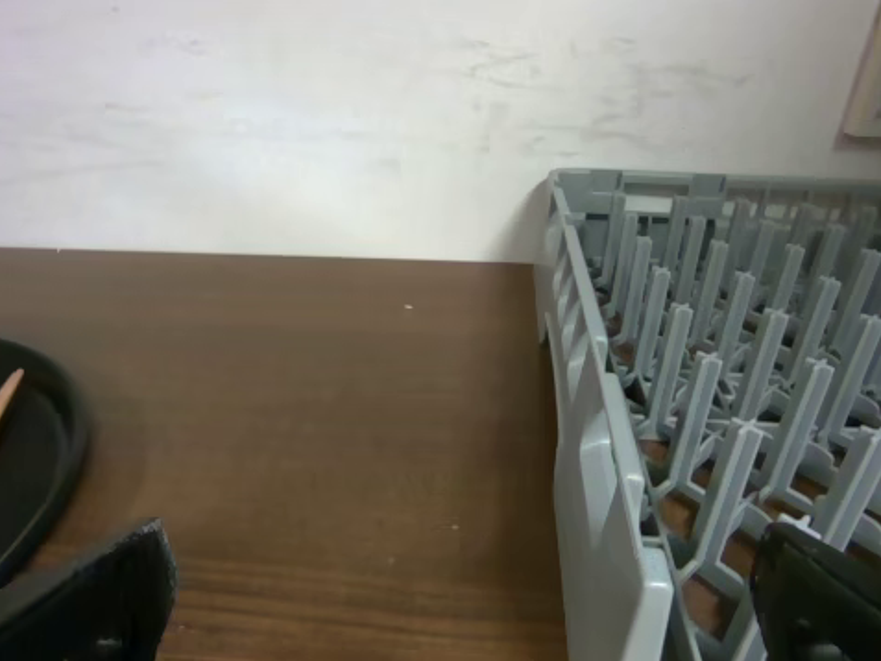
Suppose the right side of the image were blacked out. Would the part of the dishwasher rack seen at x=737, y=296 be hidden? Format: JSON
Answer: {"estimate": "yes"}
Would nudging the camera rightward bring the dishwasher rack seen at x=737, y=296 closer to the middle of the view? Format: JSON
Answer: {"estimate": "yes"}
